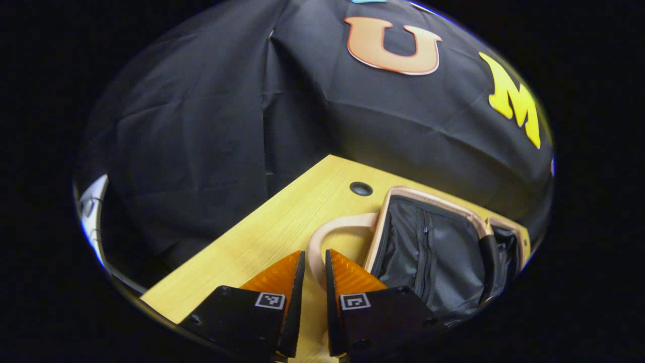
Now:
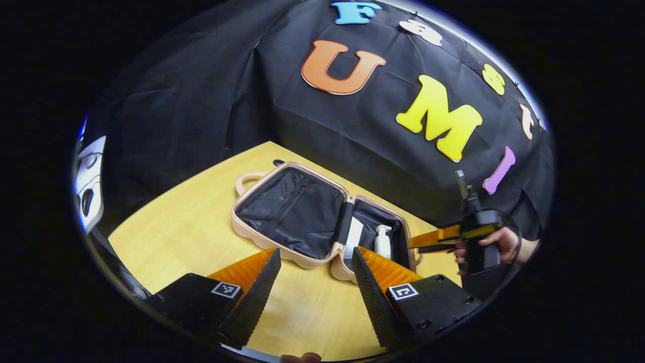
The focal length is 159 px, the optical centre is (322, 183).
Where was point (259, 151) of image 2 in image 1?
[323, 172]
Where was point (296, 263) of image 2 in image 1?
out of view
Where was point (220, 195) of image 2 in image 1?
hidden
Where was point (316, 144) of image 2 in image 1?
[405, 151]
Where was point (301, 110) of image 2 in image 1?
[370, 101]
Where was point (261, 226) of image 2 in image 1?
out of view
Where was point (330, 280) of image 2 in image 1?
out of view
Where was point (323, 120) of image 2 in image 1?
[408, 111]
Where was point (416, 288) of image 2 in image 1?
on the gripper
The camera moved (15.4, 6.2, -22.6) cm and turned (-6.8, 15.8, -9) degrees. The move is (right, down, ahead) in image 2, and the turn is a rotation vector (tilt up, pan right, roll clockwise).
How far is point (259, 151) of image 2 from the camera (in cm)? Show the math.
Match in image 1: (323, 172)
Lens distortion: too large to triangulate
Depth by eye ~ 57.3 cm
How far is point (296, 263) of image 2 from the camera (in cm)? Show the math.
Match in image 1: out of view, so can't triangulate
Depth by eye ~ 28.1 cm
